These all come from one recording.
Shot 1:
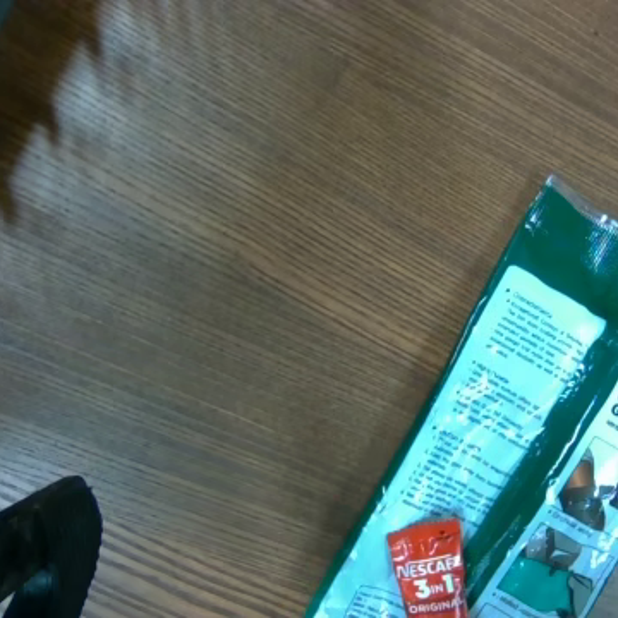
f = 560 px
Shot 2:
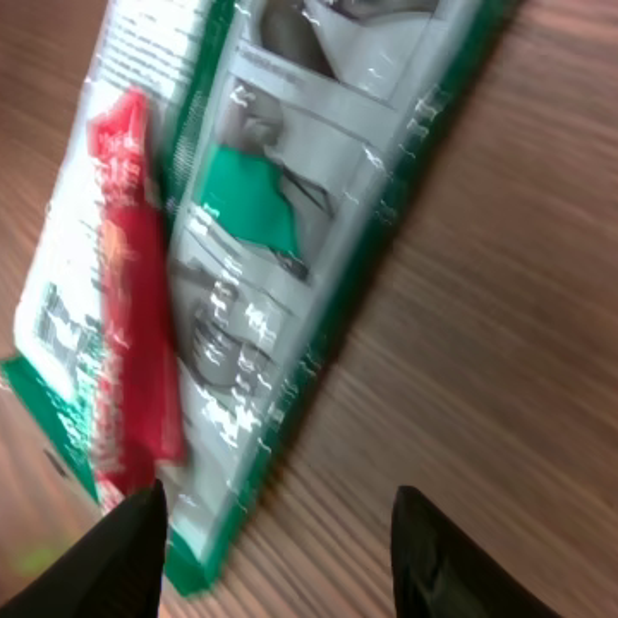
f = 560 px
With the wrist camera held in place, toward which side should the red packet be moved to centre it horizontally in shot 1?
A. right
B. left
B.
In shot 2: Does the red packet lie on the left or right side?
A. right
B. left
B.
